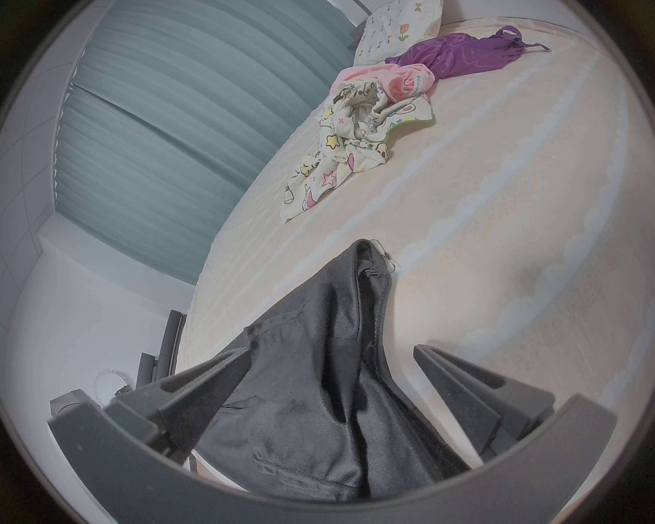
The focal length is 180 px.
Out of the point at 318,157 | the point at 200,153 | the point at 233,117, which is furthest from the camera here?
the point at 200,153

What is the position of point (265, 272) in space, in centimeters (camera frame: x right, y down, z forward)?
(-10.7, 1.7, 29.9)

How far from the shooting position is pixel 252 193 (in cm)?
86.5

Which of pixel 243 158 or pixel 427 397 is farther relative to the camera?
pixel 243 158

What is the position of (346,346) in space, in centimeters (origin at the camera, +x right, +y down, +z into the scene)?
(1.4, 5.9, 11.7)

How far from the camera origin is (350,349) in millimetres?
115

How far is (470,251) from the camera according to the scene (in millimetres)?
97

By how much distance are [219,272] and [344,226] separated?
603mm

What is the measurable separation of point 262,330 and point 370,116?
12.73 inches

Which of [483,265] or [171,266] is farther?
[171,266]

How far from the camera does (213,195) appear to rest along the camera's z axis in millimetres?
1436

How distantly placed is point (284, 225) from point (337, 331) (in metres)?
0.250

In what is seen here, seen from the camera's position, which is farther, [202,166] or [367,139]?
[202,166]

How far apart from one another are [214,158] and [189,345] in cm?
141.9

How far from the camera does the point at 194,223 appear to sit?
5.212 feet

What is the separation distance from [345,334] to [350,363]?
2.1cm

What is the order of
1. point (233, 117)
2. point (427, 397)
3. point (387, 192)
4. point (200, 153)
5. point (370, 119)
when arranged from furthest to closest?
point (200, 153)
point (233, 117)
point (370, 119)
point (387, 192)
point (427, 397)

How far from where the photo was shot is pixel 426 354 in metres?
0.074

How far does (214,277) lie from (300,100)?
1.365m

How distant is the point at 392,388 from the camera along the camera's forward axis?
0.091 meters

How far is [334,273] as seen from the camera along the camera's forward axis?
5.94 inches

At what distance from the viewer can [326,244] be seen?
207 mm

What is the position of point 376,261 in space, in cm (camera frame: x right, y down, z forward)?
(4.0, -0.1, 14.0)
